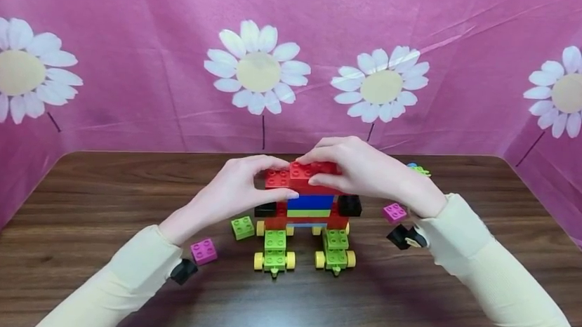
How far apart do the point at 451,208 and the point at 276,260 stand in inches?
11.06

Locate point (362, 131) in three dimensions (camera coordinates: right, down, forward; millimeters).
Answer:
(152, -75, 678)

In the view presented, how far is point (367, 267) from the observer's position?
533 mm

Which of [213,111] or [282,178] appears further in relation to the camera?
[213,111]

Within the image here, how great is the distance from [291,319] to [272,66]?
441 mm

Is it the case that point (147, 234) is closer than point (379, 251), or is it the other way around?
point (147, 234)

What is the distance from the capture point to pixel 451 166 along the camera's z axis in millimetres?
743

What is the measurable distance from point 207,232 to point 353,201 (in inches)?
9.79

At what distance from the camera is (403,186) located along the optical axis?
1.111 ft

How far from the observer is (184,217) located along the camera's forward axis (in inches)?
14.67

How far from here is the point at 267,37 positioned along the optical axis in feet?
1.707

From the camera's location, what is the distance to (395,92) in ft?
1.957

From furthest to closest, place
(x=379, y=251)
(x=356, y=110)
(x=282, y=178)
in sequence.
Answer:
1. (x=356, y=110)
2. (x=379, y=251)
3. (x=282, y=178)

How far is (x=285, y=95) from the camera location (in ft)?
1.987

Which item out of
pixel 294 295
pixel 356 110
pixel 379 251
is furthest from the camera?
pixel 356 110

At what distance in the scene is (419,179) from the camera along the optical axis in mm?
346

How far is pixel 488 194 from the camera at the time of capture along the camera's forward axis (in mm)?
681

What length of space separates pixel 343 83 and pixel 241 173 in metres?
0.295

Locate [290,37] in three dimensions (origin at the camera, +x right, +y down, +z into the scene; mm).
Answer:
(0, -230, 518)

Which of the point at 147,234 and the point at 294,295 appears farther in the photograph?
the point at 294,295

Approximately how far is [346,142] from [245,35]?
281 millimetres

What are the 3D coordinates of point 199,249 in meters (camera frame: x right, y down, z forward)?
(-0.140, 0.146, 0.525)

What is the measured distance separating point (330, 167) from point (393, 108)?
278 millimetres
